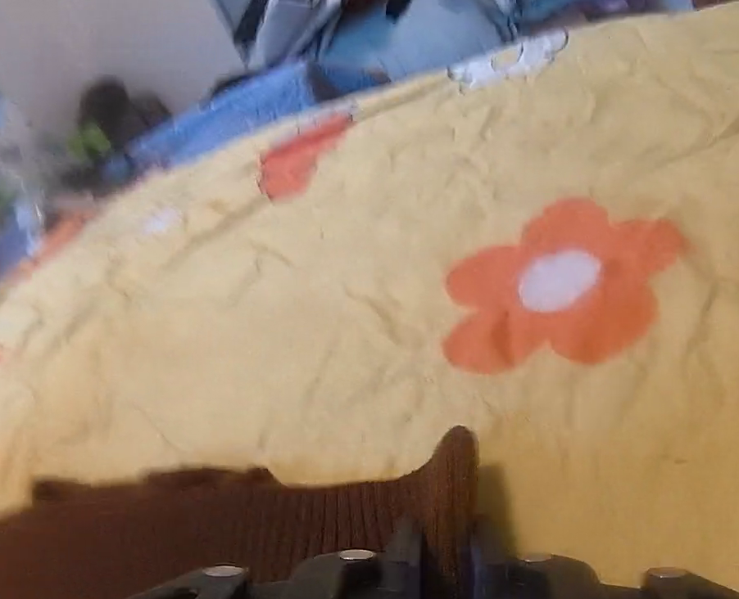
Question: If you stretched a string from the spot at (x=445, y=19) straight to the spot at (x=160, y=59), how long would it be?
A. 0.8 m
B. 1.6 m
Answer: B

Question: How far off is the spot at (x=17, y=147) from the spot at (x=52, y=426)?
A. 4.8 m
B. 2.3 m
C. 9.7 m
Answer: B

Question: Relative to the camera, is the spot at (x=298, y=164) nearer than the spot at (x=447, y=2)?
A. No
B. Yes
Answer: B

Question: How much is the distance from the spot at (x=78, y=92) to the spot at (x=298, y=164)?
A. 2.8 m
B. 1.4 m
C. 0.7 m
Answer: A

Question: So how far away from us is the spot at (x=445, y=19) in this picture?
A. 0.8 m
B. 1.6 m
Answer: B

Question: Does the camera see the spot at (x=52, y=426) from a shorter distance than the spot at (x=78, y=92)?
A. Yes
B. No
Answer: A

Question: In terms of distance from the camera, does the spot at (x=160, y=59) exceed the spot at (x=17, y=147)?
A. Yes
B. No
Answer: A

